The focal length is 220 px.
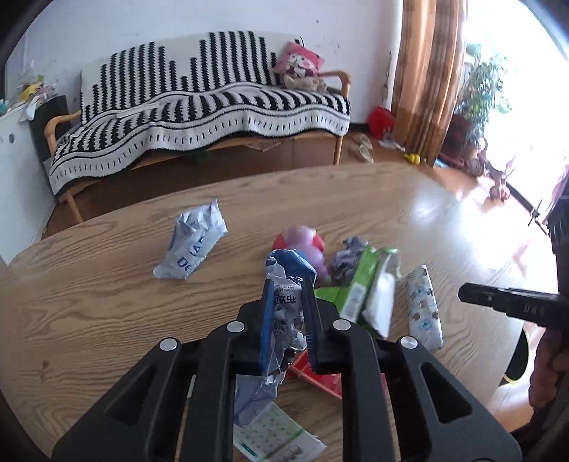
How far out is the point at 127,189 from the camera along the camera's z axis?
1.13 meters

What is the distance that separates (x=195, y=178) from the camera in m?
1.23

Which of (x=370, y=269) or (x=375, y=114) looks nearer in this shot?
(x=370, y=269)

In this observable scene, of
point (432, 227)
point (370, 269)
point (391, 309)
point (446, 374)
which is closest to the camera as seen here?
point (446, 374)

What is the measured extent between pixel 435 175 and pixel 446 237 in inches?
67.61

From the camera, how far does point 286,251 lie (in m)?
0.15

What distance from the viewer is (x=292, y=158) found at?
148.5cm

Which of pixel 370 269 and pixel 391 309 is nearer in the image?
pixel 391 309

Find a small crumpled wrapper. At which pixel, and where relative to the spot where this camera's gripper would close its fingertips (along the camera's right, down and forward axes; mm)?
(347, 258), offset (71, -3, 112)

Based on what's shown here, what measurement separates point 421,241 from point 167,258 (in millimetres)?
379

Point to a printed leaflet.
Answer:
[277,436]

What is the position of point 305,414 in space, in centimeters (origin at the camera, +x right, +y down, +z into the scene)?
(1.8, 16.7, 14.6)

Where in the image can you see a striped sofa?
(199, 117)

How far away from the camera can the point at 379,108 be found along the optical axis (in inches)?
76.84

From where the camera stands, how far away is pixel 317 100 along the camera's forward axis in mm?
985

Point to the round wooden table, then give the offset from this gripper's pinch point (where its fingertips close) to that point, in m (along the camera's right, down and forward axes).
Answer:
(106, 313), offset (-0.222, 0.068, 0.058)

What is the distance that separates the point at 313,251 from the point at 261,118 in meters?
0.86

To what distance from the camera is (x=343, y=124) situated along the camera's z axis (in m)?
1.10

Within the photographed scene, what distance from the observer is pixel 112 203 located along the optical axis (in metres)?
1.03

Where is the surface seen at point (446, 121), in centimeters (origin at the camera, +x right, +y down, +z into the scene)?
(144.7, -98.3, 137.6)

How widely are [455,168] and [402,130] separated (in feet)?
2.64
